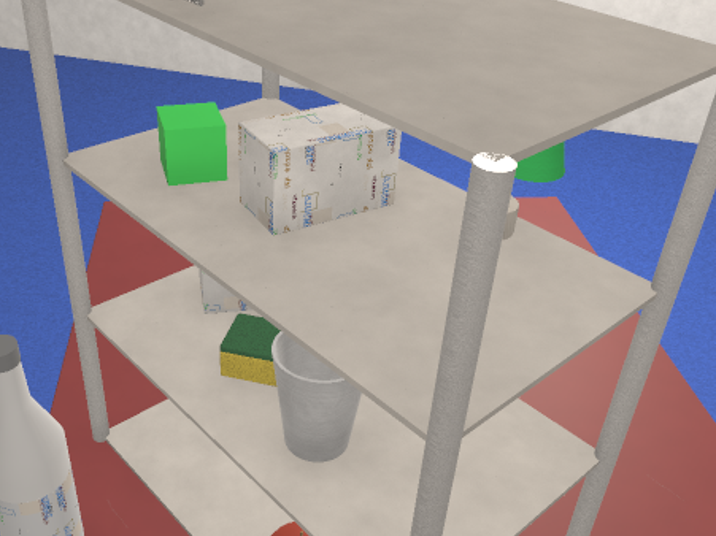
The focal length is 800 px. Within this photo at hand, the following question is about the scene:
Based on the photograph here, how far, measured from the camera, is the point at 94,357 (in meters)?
0.89

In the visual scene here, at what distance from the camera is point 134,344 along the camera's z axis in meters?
0.82

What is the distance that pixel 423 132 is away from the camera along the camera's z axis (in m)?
0.40

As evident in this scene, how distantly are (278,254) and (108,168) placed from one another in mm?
217

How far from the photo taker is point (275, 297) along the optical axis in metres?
0.59

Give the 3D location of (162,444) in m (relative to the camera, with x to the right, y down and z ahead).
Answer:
(-0.238, 0.216, 0.960)

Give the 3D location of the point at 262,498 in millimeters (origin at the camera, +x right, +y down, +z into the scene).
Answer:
(-109, 264, 905)

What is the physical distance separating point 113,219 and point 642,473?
3.094ft

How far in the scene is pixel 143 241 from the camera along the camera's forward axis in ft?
4.42

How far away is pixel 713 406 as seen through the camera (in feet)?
6.95

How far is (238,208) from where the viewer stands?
0.70 m

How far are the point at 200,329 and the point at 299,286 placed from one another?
281mm

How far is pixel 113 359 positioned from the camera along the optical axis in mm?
1092

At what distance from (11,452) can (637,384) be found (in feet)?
1.76

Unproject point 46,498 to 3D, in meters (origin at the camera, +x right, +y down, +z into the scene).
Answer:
(-0.282, 0.210, 0.709)

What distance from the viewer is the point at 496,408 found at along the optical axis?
511 mm
